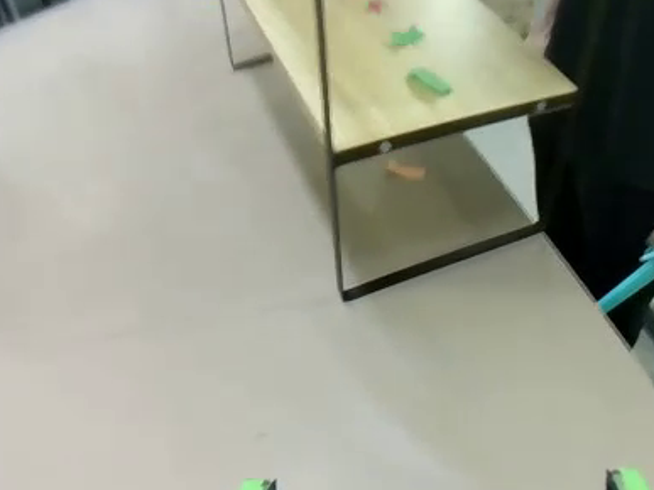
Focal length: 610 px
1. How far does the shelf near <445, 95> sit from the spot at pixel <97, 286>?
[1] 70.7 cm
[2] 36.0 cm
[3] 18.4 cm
2
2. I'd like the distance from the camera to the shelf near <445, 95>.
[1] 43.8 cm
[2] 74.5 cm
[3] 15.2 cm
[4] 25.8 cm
1
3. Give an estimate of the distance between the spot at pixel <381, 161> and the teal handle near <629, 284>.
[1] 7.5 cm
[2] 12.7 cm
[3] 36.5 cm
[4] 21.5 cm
3
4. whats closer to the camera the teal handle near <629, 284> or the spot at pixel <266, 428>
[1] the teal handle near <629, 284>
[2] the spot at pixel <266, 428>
2
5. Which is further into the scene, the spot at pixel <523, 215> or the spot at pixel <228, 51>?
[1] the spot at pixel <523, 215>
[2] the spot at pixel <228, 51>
2
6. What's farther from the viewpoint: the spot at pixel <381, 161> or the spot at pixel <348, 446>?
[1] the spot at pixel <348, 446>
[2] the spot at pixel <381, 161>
2
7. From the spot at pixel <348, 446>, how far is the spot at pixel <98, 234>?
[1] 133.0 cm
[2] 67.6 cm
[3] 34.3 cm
3
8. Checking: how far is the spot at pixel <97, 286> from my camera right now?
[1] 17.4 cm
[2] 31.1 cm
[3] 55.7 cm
3
